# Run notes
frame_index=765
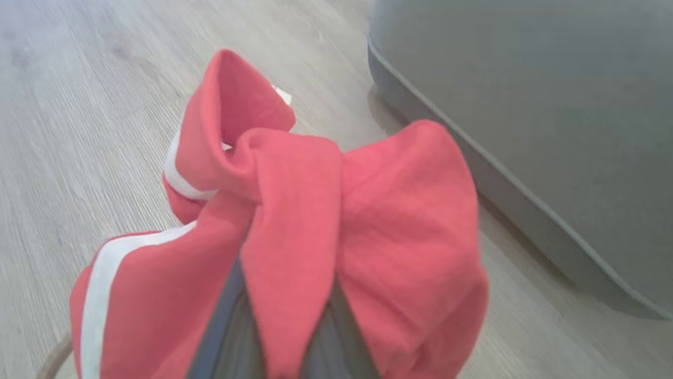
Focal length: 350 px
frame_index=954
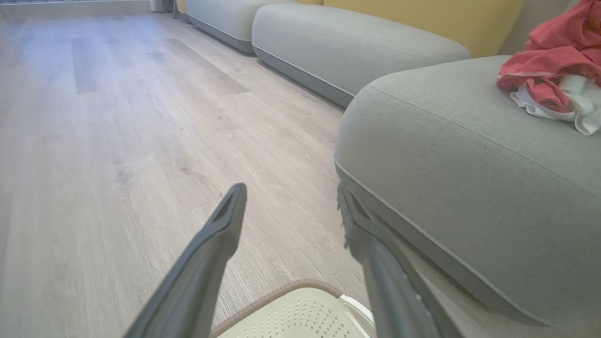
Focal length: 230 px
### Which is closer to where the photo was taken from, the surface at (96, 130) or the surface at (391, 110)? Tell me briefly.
The surface at (391, 110), it seems.

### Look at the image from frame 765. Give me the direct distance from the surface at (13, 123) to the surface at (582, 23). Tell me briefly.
Estimated: 0.773 m.

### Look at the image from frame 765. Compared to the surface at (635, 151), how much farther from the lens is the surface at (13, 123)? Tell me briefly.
Roughly 0.106 m farther from the camera.

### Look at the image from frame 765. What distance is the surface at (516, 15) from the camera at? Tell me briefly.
Close to 0.394 m.

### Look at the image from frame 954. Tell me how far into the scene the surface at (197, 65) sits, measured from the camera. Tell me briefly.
It's 1.478 m away.

